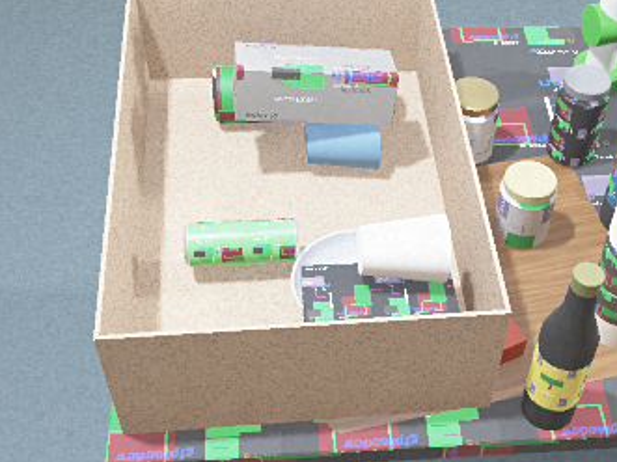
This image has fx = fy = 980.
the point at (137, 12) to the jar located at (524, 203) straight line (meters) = 0.59
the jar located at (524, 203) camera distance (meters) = 1.17
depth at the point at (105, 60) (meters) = 2.53
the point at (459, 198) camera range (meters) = 1.17
